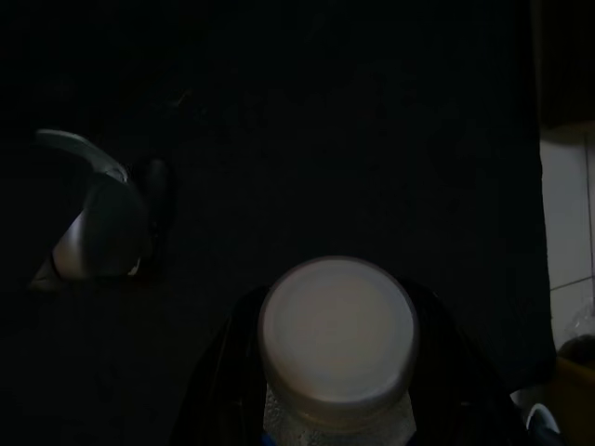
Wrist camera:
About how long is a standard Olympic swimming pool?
50 metres
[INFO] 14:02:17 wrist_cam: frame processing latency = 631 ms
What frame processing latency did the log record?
The log recorded a frame processing latency of 631 ms.
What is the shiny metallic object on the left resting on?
It is resting on a dark, nearly black surface.
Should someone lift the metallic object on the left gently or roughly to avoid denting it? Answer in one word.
Gently
Under 0.11 meters from the camera, the white-capped bottle at (337, 335)? Return a boolean.
True
Give the range difference of pixel (540, 75) relative to pixel (204, 236).
0.116 meters
Tell me the distance between the camera and pixel (335, 301).
0.075 meters
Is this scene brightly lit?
No, the scene is very dark.
What's the distance between the white-capped bottle at (337, 335) and pixel (270, 85)?
0.598 meters
